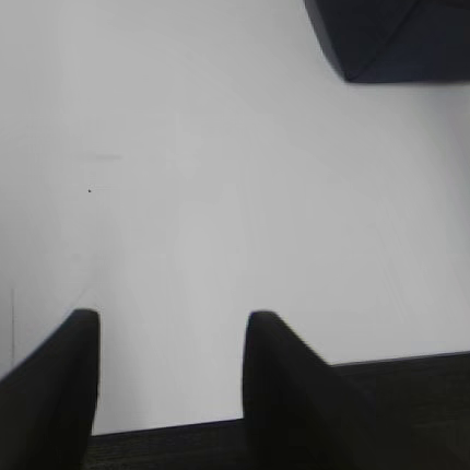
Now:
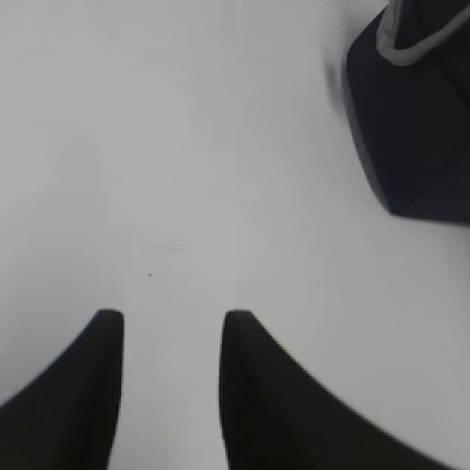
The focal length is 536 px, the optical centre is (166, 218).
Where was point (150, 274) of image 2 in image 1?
[92, 195]
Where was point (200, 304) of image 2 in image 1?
[151, 220]
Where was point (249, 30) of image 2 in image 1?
out of view
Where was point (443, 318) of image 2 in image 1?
[406, 193]
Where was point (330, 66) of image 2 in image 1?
out of view
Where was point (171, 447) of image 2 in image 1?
[138, 376]
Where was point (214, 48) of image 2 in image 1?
out of view
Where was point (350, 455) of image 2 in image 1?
on the gripper
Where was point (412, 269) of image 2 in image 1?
[373, 143]
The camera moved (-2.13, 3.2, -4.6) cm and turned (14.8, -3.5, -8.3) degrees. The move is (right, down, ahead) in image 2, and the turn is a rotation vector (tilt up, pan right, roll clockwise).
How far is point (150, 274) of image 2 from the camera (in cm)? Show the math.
In image 1: (92, 195)
Lens distortion: small
Without the rotation = (92, 195) rotated by (-14.8, 3.5, 8.3) degrees = (118, 326)
Disparity in y = 326 − 274 = 52 px
Pixels from centre = 326 − 218 = 108 px
Depth = (focal length × move down − pixels from centre × move ahead) ÷ disparity = (536 × 3.2 − 108 × (-4.6)) ÷ 52 = (1715.2 − (-496.8)) ÷ 52 = 2212 ÷ 52 = 42.5 cm
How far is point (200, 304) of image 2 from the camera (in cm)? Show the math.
In image 1: (151, 220)
Lens distortion: small
Without the rotation = (151, 220) rotated by (-14.8, 3.5, 8.3) degrees = (173, 361)
Disparity in y = 361 − 304 = 57 px
Pixels from centre = 361 − 218 = 143 px
Depth = (focal length × move down − pixels from centre × move ahead) ÷ disparity = (536 × 3.2 − 143 × (-4.6)) ÷ 57 = (1715.2 − (-657.8)) ÷ 57 = 2373 ÷ 57 = 41.6 cm
